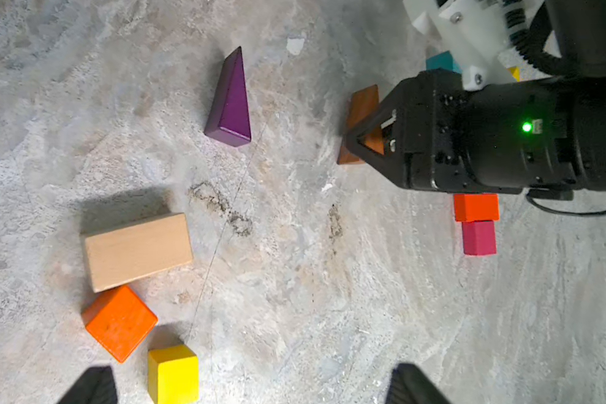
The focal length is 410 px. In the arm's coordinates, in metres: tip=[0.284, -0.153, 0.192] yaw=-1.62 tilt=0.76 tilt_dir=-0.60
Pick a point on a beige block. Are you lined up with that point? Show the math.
Beige block: pixel (143, 247)
Going straight down, the gripper lands at: (127, 287)
Gap right in the image: about 0.008 m
Gap up in the image: about 0.020 m
Image right, in the arm's axes = (cos(yaw), sin(yaw)) = (cos(-1.62), sin(-1.62)) = (-0.049, -0.999)
Image up, in the arm's axes = (-sin(yaw), cos(yaw)) = (0.999, -0.049)
Move = gap right * image right + gap up * image up = 0.008 * (-0.049, -0.999) + 0.020 * (0.999, -0.049) = (0.020, -0.009) m
Target = tip + move = (0.284, -0.153) + (0.020, -0.009) = (0.304, -0.162) m
Distance to move = sqrt(0.020^2 + (-0.009)^2) = 0.022 m
Lined up (within 0.02 m)? 0.022 >= 0.02, so no
